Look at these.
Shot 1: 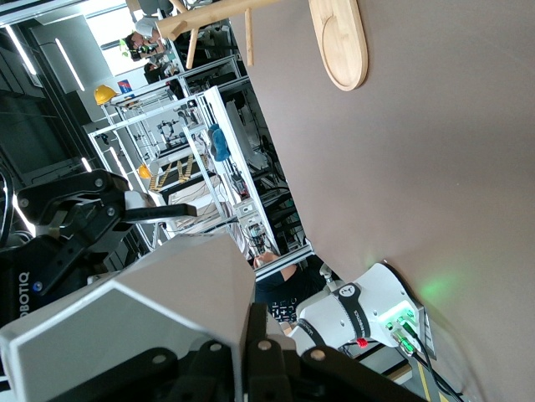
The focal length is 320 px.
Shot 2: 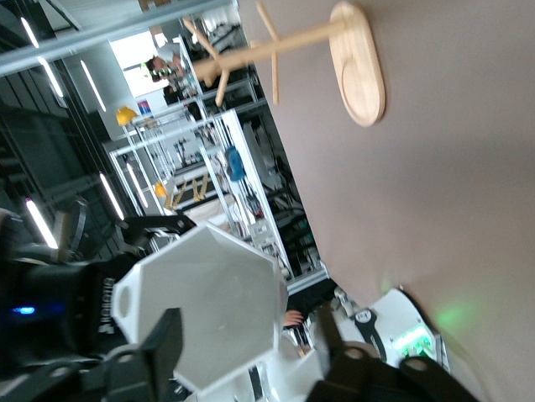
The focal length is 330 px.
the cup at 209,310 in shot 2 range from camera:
19.0 cm
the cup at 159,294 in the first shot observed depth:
14.1 cm
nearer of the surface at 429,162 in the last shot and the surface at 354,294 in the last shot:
The surface at 429,162 in the last shot
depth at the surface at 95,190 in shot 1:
24.0 cm
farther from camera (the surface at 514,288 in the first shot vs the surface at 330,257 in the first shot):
The surface at 330,257 in the first shot
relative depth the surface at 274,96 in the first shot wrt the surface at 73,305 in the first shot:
89.1 cm
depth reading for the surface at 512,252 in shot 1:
41.3 cm
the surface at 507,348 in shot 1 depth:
49.9 cm
